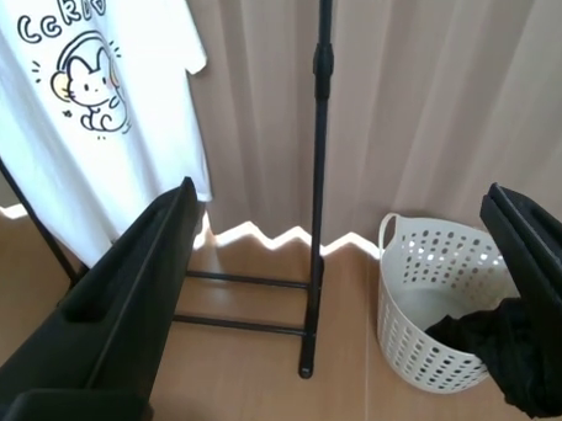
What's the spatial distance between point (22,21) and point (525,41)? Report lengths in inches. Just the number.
36.8
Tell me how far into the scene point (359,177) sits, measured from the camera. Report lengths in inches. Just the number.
48.5
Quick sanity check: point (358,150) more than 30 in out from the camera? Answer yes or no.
Yes.
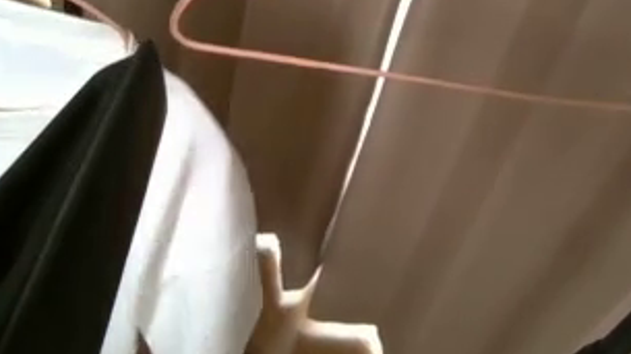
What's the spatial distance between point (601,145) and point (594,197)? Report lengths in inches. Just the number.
3.4
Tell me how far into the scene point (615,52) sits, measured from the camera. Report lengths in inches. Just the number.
25.6
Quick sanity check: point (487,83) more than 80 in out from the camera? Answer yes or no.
No.
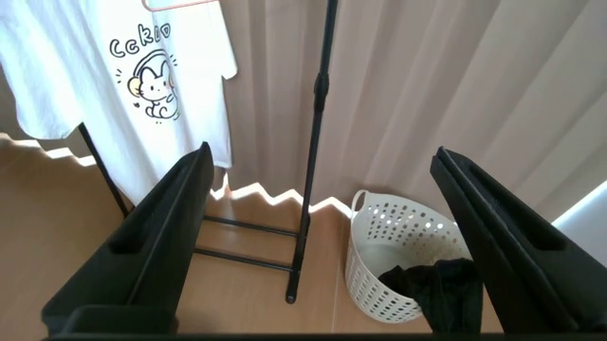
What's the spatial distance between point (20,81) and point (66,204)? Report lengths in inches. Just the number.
41.7
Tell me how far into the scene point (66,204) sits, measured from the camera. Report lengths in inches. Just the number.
54.8
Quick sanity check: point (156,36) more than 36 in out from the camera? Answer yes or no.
No.
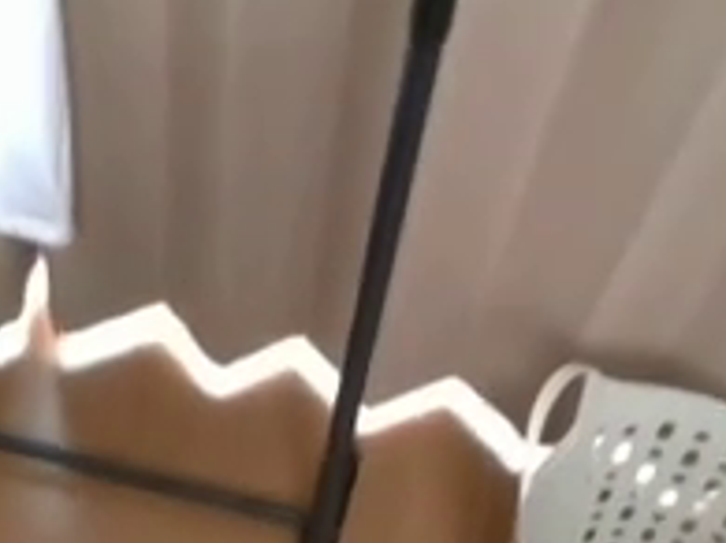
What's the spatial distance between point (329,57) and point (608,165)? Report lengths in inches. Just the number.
11.2
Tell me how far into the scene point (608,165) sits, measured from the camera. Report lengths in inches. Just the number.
45.9
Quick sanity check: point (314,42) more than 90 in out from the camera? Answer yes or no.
No.
